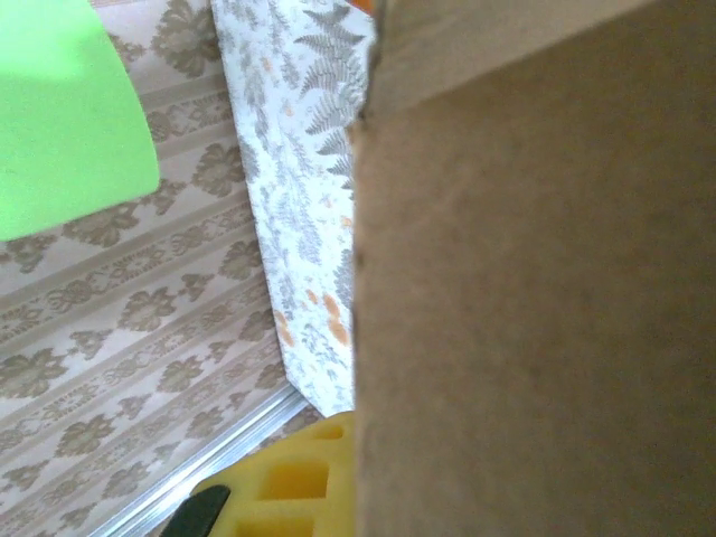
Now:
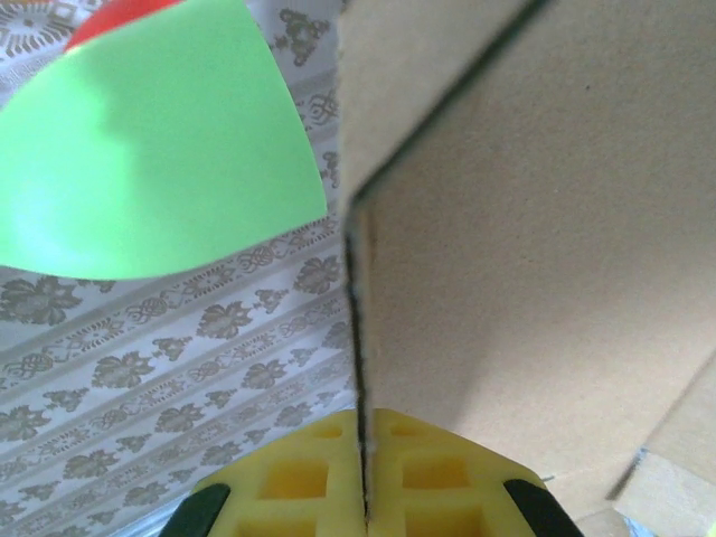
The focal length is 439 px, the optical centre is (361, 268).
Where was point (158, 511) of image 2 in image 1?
out of view
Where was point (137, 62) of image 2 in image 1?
out of view
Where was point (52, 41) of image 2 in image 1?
out of view
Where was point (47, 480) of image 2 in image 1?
out of view
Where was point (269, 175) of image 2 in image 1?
[97, 128]
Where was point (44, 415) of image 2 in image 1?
out of view
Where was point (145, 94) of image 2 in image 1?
out of view
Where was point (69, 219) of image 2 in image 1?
out of view
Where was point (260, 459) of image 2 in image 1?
on the gripper
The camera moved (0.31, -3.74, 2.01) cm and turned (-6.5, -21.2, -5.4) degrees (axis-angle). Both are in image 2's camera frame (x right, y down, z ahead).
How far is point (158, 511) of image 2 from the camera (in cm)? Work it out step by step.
Match in image 1: out of view, so can't triangulate
Depth by eye ≈ 75.5 cm
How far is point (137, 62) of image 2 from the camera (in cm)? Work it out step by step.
Match in image 1: out of view, so can't triangulate
Depth by eye ≈ 11.6 cm
